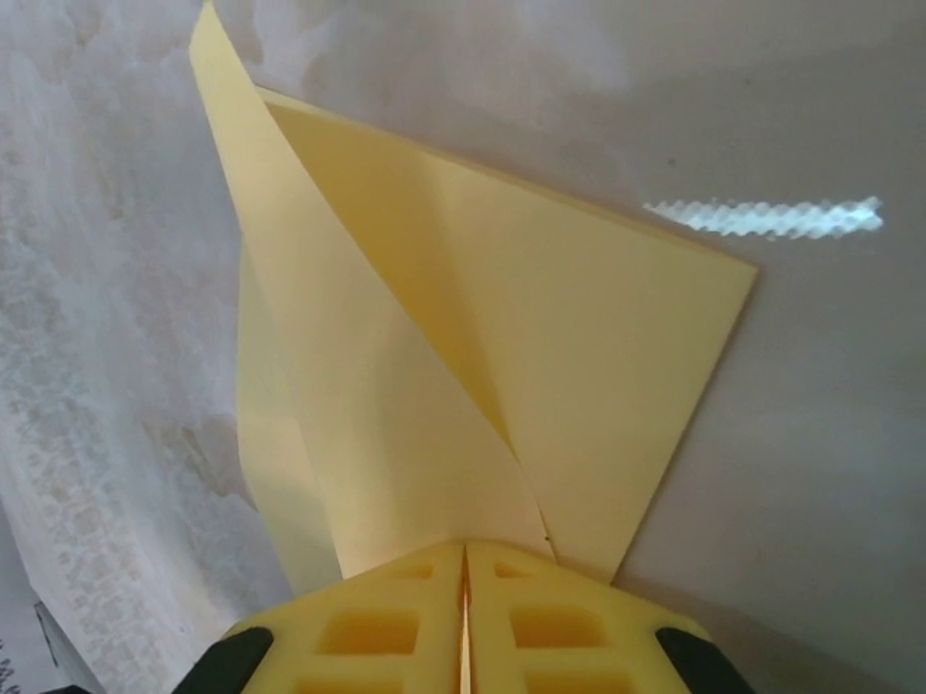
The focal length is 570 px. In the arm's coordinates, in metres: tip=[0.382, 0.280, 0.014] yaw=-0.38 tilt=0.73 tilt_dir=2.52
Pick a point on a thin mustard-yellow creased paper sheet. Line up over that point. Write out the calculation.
Thin mustard-yellow creased paper sheet: pixel (499, 346)
Where the gripper would land: (486, 553)
Gap right in the image ≈ 0.005 m
Gap up in the image ≈ 0.039 m
Image right, in the arm's axes = (cos(yaw), sin(yaw)) = (cos(-0.38), sin(-0.38)) = (0.929, -0.371)
Image up, in the arm's axes = (-sin(yaw), cos(yaw)) = (0.371, 0.929)
Move = gap right × image right + gap up × image up = 0.005 × (0.929, -0.371) + 0.039 × (0.371, 0.929) = (0.019, 0.034) m
New position = tip + move = (0.382, 0.280) + (0.019, 0.034) = (0.401, 0.314) m
Length of the move = √(0.019² + 0.034²) = 0.039 m
Lined up already (within 0.02 m)? 0.039 ≥ 0.02, so no
